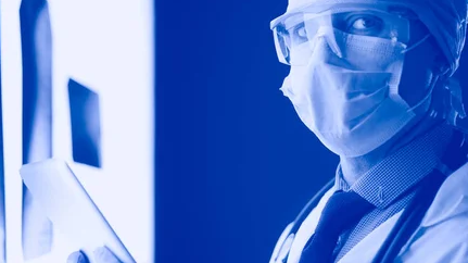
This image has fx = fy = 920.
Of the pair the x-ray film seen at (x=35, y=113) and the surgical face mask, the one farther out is the x-ray film.
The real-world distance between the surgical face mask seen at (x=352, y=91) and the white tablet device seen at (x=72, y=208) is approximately 324 mm.
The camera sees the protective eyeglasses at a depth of 958 mm.
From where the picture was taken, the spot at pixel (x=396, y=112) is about 956 mm away.
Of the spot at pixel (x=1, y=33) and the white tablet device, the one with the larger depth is the spot at pixel (x=1, y=33).
